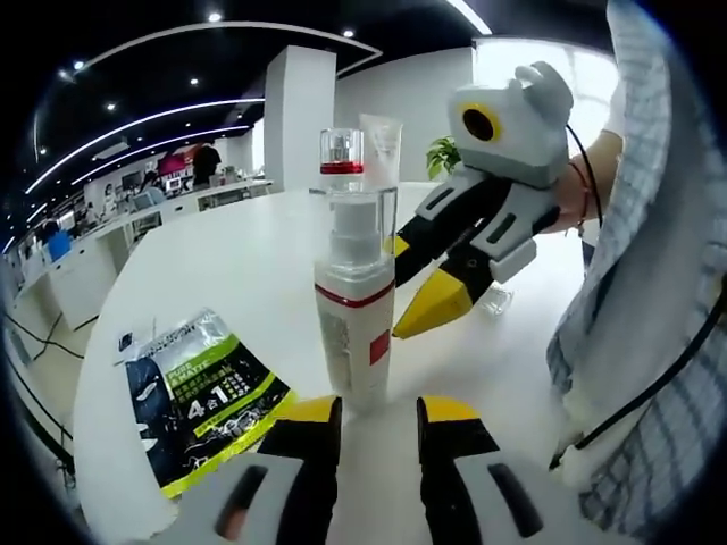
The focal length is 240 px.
Please determine whether the white table at (240, 256) is closer to the camera than the white pump bottle at (354, 313). Yes or no?
Answer:
no
Is the gap between the camera and the spot at pixel (319, 391) smaller than 0.1 m? Yes or no?
Answer:
no
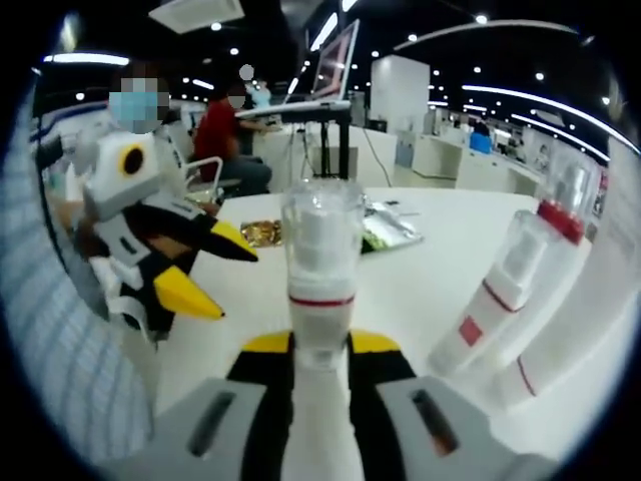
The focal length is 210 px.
Please determine whether the spot at pixel (475, 176) is closer to the camera than the spot at pixel (438, 345). Yes or no?
Answer:
no
Is the gap between the camera and the gold packet at (262, 232) smaller than 0.13 m? Yes or no?
Answer:
no
